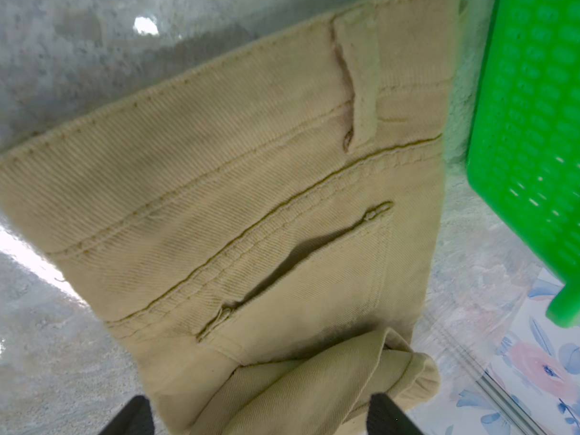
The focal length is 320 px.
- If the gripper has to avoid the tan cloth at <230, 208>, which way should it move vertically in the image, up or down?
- Down
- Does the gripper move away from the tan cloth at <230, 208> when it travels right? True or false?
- True
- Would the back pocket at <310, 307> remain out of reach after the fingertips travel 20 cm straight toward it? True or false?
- False
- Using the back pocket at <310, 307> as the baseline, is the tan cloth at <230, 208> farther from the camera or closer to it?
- Closer
